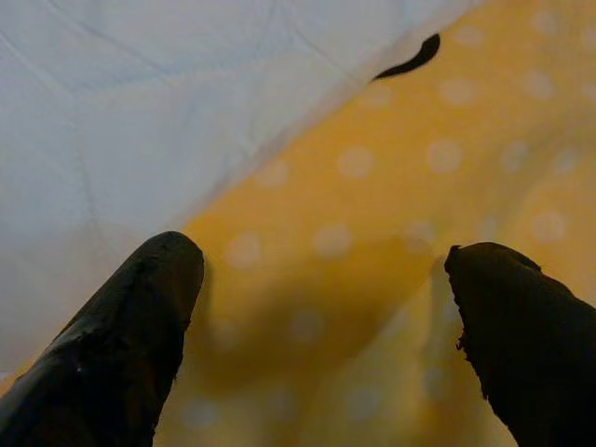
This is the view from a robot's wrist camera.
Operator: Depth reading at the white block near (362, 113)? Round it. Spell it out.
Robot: No white block visible
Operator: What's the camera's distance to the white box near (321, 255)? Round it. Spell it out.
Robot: Not in this picture
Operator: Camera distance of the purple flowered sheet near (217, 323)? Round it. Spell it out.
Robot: Not found
